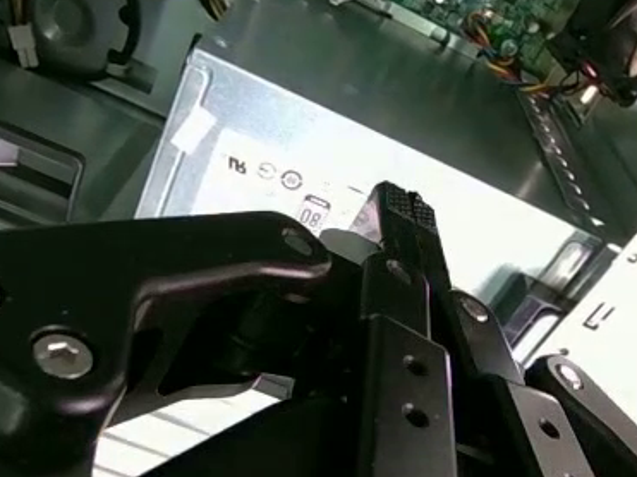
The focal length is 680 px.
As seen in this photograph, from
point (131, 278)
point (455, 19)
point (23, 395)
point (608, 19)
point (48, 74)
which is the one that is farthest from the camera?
point (48, 74)

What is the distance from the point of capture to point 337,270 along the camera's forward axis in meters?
0.118

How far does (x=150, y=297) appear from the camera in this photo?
8.9cm

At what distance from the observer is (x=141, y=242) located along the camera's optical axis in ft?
0.316

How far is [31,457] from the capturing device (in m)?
0.069

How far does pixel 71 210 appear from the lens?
0.229 metres

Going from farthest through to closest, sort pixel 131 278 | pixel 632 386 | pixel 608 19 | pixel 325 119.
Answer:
pixel 632 386, pixel 608 19, pixel 325 119, pixel 131 278

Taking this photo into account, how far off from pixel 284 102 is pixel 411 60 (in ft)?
0.328

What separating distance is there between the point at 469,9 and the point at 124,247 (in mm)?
262

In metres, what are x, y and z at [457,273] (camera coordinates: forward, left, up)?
(0.224, -0.047, -0.012)

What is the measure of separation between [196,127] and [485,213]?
0.302ft

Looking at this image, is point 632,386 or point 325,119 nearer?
point 325,119

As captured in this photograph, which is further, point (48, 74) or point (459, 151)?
point (48, 74)

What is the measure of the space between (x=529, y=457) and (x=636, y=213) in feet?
0.534

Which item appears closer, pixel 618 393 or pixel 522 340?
pixel 522 340

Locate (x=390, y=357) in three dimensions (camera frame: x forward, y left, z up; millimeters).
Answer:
(90, -10, -16)

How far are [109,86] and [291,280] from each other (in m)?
0.284

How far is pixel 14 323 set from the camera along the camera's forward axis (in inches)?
2.89

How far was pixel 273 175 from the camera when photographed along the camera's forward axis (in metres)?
0.212

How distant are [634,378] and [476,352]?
0.392 meters

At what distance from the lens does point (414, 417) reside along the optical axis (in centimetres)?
8.3

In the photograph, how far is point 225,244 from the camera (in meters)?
0.105

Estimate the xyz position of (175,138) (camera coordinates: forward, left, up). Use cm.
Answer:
(20.8, 4.2, 3.0)
